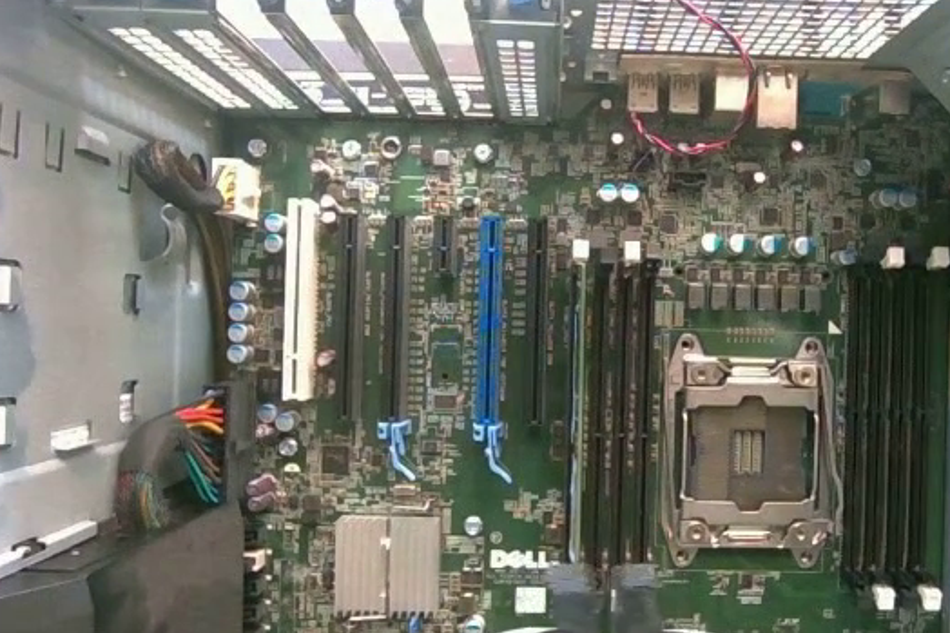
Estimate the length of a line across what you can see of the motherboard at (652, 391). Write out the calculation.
True size ~ 30.8 cm
Endpoints: (260, 391), (943, 391)
Apparent size = 943 - 260 = 683 px
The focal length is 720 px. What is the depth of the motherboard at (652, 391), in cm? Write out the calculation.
Distance from the camera = focal length * true size / apparent size = 720 * 30.8 / 683 = 32.5 cm
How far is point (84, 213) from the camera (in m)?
0.23
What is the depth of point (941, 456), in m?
0.33
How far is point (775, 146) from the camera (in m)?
0.32
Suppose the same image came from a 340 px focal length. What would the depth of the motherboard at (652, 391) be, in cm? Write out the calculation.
Distance from the camera = focal length * true size / apparent size = 340 * 30.8 / 683 = 15.3 cm
